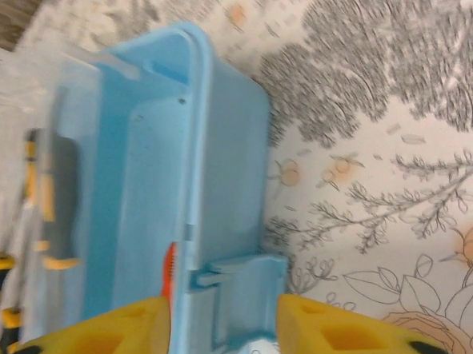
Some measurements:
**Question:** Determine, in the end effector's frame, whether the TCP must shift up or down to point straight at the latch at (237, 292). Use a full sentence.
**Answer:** In gripper coordinates, the vertical direction toward the latch at (237, 292) is down.

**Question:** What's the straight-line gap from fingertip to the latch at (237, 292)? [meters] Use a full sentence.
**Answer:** The latch at (237, 292) lies roughly 0.060 meters from the fingertips.

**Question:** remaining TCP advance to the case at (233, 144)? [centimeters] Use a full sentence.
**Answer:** The forward offset of the case at (233, 144) from the gripper's fingertips along the gripper's pointing direction is 7.8 centimeters.

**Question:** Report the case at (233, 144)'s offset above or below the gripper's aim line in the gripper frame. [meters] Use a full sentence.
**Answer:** For the arm to point straight at the case at (233, 144), its up/down shift in the tool frame is 0.028 meters up.

